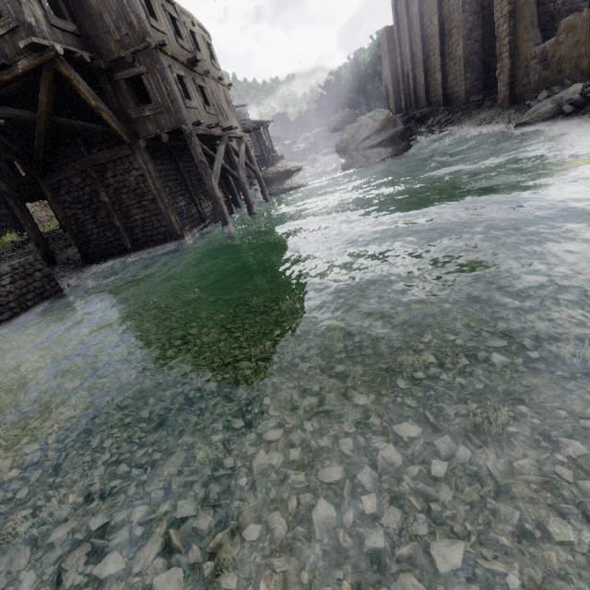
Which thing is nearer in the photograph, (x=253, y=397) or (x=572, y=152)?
(x=253, y=397)

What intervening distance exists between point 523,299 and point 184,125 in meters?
12.6

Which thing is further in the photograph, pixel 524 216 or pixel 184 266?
pixel 184 266

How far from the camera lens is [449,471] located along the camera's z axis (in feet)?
8.65

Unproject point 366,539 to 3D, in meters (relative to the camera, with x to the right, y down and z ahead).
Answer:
(0.56, 1.91, 2.30)

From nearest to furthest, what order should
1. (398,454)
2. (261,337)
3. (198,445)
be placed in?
(398,454) < (198,445) < (261,337)

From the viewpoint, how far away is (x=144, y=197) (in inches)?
510

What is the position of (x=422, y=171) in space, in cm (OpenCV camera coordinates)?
(637, -614, 1471)

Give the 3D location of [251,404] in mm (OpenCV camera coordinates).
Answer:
(-597, 1488, 4020)

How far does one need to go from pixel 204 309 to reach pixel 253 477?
187 inches

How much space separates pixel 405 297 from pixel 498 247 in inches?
96.7

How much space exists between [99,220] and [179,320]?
994cm

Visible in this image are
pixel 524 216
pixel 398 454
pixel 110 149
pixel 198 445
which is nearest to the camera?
pixel 398 454

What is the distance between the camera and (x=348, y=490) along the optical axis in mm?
2684

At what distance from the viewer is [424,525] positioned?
2.33 m

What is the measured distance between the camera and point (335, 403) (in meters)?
3.66

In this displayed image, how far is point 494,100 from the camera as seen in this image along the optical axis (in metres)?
21.2

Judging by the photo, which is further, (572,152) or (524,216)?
(572,152)

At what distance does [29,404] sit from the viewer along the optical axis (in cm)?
532

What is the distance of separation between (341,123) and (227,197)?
62.5 m

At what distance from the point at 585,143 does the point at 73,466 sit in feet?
50.2

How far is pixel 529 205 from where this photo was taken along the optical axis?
7383 mm

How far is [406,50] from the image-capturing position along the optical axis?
115 feet
